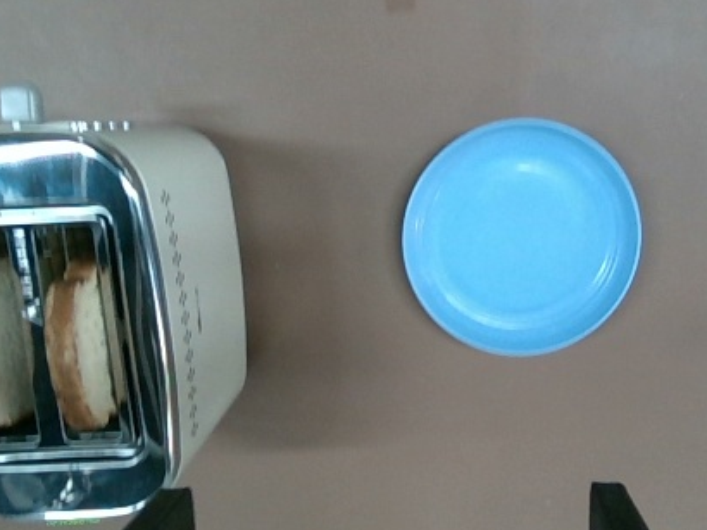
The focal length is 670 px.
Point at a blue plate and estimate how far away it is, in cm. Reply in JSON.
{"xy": [523, 213], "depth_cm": 56.7}
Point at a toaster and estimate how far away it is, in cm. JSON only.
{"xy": [37, 194], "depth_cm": 38.4}
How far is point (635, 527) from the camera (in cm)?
12.7
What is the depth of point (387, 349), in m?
0.598
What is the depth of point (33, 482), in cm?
42.3
